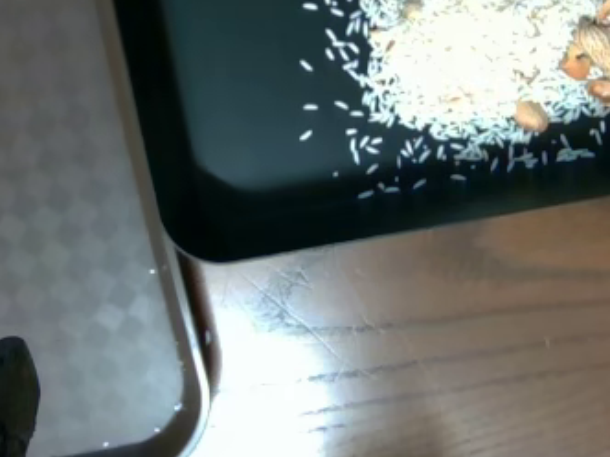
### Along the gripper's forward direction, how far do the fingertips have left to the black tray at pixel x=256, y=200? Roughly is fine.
0.18 meters

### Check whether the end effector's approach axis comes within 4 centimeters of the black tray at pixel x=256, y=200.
no

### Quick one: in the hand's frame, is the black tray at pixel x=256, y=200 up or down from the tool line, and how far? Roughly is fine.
0.06 meters down

